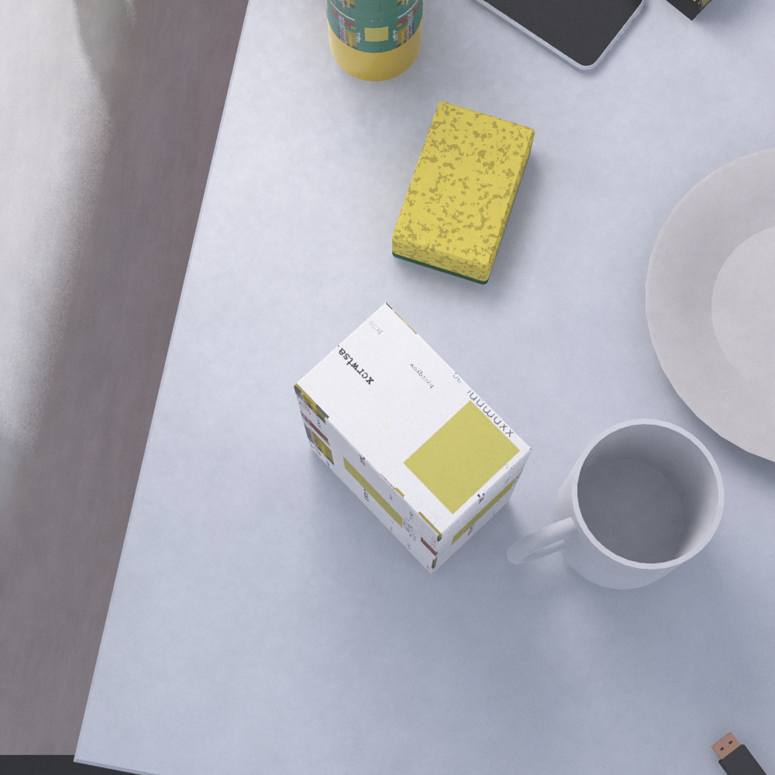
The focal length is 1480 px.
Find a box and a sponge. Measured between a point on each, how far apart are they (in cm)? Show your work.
Box: at (410, 437), depth ≈ 73.9 cm
Sponge: at (462, 192), depth ≈ 90.0 cm
Difference across the image ≈ 14.8 cm
Depth difference = 90.0 − 73.9 = 16.1 cm
Total distance = √(difference across the image² + depth difference²) = √(14.8² + 16.1²) = 21.9 cm
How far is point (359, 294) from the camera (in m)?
0.92
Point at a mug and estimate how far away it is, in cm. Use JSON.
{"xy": [632, 506], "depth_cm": 88.2}
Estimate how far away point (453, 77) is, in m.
0.95
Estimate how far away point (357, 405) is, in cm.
74.3
